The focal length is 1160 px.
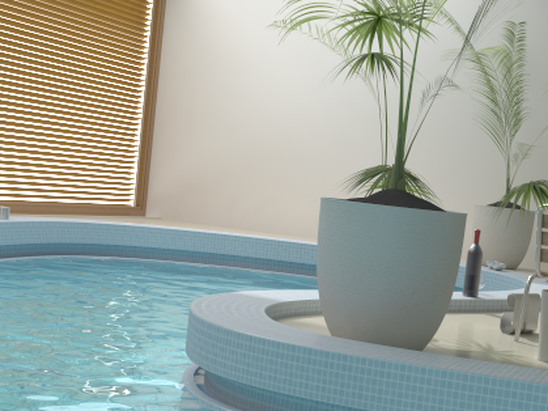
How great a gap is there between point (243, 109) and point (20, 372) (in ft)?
31.8

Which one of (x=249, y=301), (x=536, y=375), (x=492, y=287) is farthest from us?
(x=492, y=287)

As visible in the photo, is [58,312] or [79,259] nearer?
[58,312]

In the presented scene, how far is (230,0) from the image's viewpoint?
1470 cm

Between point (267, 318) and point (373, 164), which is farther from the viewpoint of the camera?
point (373, 164)

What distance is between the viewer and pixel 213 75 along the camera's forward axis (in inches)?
582

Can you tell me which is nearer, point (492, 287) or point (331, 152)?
point (492, 287)

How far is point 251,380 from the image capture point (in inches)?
182

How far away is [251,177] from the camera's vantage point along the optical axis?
14548 mm

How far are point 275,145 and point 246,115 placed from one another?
21.4 inches

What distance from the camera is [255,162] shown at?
14.5 meters

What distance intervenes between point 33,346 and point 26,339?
197 millimetres

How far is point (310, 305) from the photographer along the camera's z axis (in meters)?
6.21

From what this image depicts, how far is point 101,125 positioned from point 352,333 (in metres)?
9.87

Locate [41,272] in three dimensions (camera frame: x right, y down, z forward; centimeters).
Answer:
(-185, 54, 941)

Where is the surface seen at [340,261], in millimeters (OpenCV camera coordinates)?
(286, 238, 4955)

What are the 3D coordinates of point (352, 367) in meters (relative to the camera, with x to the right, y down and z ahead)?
(0.30, 0.62, 4.38)

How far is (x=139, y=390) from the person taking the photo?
4987 millimetres

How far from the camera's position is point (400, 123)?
5148 mm

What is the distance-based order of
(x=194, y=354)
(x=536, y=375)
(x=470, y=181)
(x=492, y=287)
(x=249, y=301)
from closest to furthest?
(x=536, y=375) → (x=194, y=354) → (x=249, y=301) → (x=492, y=287) → (x=470, y=181)

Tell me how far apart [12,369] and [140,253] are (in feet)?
21.4

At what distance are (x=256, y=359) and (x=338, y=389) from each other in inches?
15.4

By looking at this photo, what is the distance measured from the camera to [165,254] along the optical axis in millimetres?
11798
